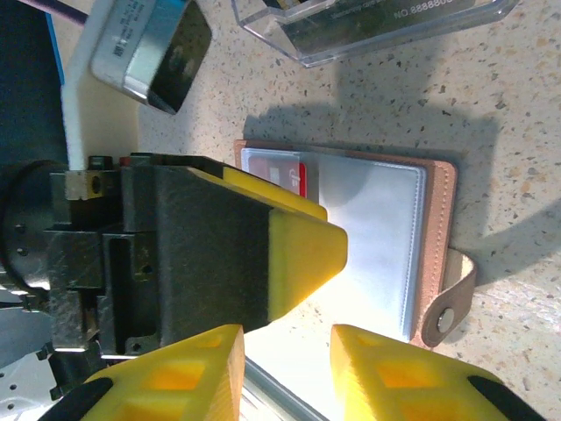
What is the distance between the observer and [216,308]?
0.343 feet

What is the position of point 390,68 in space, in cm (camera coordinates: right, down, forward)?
(5.1, -6.9, 16.1)

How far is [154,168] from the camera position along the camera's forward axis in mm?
102

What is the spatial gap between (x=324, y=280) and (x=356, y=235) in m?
0.075

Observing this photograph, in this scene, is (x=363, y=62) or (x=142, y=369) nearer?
(x=142, y=369)

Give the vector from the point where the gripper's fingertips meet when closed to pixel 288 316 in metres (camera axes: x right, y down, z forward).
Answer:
(0.004, 0.045, 0.173)

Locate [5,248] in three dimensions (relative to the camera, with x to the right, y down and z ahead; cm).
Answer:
(-10.8, 1.3, 13.2)

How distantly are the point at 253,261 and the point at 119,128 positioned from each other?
8.8cm

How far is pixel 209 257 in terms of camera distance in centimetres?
10.3

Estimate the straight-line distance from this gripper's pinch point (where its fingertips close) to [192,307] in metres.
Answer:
0.032

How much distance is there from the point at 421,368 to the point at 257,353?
26.9cm

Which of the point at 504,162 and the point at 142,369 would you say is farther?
the point at 504,162

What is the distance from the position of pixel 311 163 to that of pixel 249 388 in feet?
0.835

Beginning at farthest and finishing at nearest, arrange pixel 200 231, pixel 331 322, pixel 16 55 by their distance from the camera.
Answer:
pixel 16 55
pixel 331 322
pixel 200 231

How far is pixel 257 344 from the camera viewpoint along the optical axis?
0.311 meters

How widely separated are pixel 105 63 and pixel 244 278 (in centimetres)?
9.5

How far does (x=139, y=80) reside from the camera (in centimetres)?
12.7

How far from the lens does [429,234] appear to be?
15.9 cm

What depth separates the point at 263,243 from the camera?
102mm

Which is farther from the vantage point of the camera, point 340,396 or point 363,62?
point 363,62

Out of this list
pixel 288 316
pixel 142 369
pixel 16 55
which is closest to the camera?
pixel 142 369

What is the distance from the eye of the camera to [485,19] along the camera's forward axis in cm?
12.9

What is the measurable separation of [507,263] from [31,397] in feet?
1.532

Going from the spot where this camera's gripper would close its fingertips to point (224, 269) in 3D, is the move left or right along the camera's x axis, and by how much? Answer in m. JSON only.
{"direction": "left", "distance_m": 0.018}

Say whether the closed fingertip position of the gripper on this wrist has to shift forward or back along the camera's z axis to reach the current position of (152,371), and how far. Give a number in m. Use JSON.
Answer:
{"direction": "back", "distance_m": 0.025}

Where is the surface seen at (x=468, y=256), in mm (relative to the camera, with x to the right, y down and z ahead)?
(85, 19, 154)

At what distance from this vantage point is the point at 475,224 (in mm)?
149
